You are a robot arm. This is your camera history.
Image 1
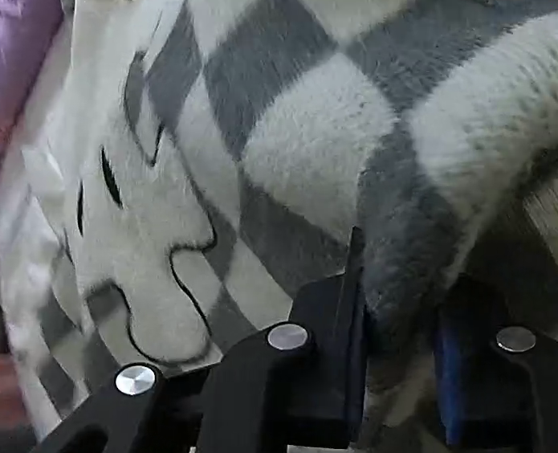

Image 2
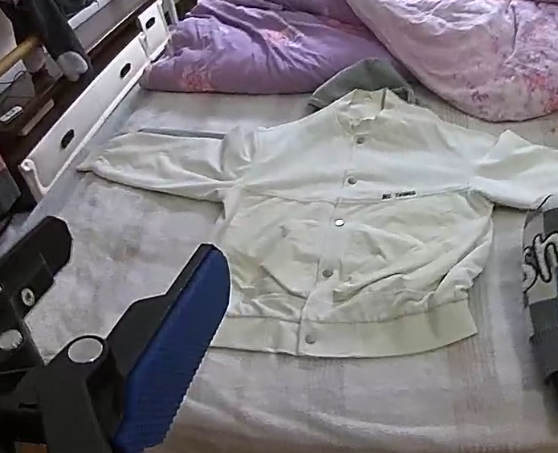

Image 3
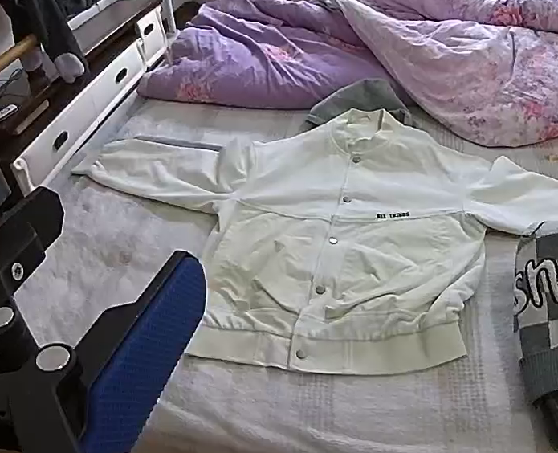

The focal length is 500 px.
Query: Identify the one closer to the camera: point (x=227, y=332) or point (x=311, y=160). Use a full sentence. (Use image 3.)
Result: Of point (x=227, y=332) and point (x=311, y=160), the camera is closer to point (x=227, y=332).
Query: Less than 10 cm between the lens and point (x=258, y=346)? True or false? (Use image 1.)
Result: true
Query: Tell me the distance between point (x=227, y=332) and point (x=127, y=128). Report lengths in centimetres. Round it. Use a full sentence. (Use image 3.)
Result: Measured in 3D, the distance from point (x=227, y=332) to point (x=127, y=128) is 72 cm.
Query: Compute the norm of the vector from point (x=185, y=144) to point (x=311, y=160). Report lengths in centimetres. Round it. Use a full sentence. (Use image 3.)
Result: The vector from point (x=185, y=144) to point (x=311, y=160) has a length of 33 cm.
